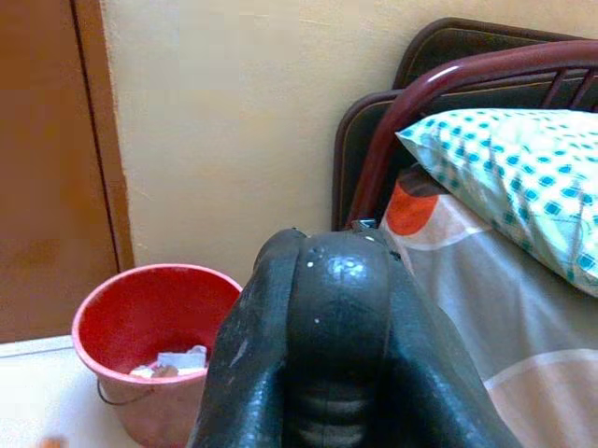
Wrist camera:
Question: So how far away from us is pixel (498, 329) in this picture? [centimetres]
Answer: Depth: 47.4 centimetres.

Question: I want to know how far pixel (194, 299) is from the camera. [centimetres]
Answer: Looks like 79.0 centimetres.

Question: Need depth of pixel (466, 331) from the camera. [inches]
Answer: Roughly 20.1 inches.

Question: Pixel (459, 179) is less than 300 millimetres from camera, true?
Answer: Nope.

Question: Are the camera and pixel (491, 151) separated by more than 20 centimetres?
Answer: Yep.

